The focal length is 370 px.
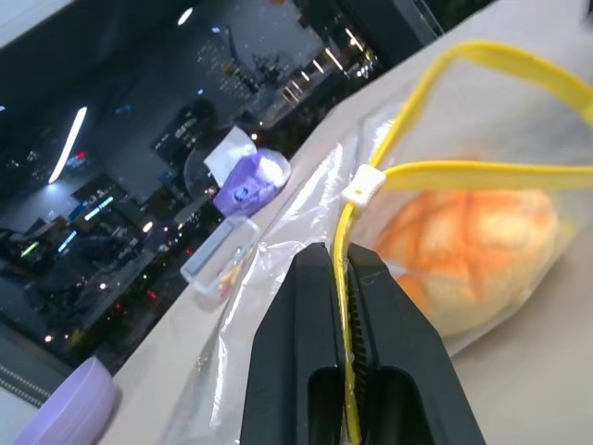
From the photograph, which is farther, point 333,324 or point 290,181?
point 290,181

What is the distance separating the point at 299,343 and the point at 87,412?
0.385 m

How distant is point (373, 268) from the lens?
0.078 m

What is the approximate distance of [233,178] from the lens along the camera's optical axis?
1.881ft

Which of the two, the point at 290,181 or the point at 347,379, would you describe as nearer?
the point at 347,379

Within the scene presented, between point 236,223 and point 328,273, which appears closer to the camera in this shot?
point 328,273

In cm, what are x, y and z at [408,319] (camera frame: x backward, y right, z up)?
(-6.7, 2.0, -1.8)

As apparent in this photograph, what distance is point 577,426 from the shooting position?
10.6 centimetres

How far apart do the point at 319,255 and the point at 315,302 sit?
1.5cm

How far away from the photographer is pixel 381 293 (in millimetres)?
72

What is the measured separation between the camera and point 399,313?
6.8 centimetres

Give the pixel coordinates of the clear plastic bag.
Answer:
(277,243)

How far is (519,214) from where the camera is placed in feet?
0.429

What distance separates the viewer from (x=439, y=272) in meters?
0.135

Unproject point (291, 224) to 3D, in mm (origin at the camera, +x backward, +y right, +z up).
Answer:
(-129, -3, 0)

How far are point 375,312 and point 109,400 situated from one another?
40.3 cm

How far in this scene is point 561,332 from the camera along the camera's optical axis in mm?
131
